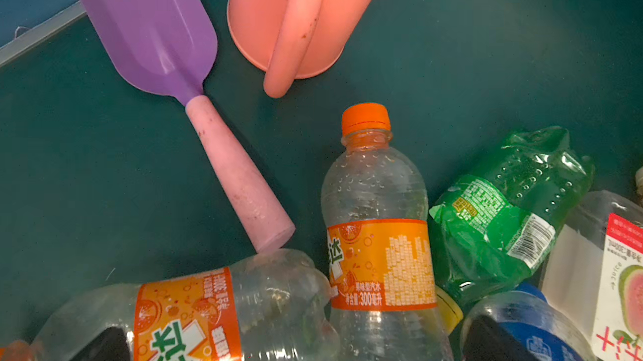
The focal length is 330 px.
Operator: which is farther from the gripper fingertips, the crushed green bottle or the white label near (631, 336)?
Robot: the white label
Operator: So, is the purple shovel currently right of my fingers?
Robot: no
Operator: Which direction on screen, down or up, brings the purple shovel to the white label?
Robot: down
